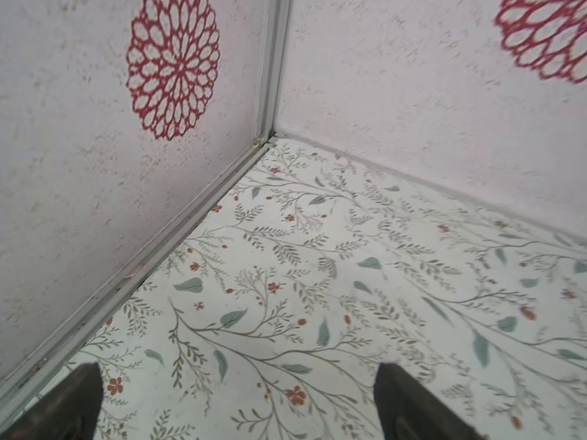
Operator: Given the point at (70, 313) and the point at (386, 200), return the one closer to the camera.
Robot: The point at (70, 313)
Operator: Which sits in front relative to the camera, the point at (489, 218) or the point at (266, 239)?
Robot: The point at (266, 239)
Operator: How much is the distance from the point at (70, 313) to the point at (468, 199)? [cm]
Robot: Roughly 60.5 cm
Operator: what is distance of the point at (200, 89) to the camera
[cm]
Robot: Roughly 39.4 cm
